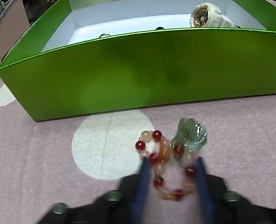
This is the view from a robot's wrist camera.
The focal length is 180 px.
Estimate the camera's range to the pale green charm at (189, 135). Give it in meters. ~0.130 meters.
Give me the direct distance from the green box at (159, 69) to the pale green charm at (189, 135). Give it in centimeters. ~5.3 centimeters.
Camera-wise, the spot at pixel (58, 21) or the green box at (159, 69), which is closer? The green box at (159, 69).
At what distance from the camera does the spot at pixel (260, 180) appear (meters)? ~0.106 meters.
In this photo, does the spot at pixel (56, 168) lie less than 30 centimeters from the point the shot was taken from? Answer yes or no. Yes.
